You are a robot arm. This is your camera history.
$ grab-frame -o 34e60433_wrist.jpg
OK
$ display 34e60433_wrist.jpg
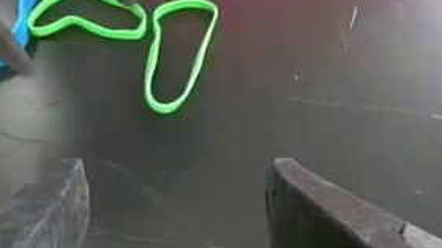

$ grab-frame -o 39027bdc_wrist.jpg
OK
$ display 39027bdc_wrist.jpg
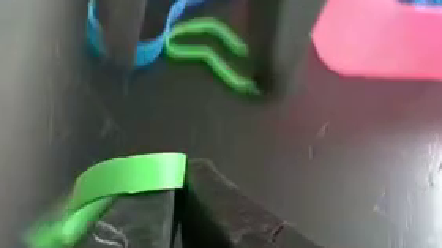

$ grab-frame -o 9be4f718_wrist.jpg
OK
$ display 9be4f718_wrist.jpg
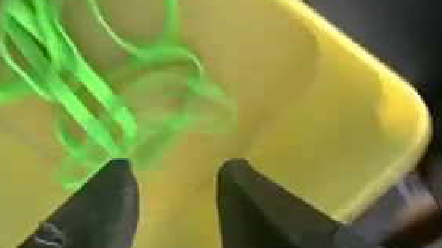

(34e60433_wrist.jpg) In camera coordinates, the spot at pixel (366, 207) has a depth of 86 millimetres.
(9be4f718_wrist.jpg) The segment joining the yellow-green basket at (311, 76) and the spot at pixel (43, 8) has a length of 110 millimetres.
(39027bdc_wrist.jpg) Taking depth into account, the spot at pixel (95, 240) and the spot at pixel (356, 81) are 301 millimetres apart.
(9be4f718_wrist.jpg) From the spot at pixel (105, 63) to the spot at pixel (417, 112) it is 111 millimetres.
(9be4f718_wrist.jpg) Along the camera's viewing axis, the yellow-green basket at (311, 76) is 217 millimetres out.
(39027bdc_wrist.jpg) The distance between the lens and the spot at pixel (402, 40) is 319 millimetres.
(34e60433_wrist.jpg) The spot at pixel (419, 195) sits 236 millimetres from the camera.
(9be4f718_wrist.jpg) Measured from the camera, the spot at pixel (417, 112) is 162 millimetres away.
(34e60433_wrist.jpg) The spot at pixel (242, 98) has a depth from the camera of 259 millimetres.
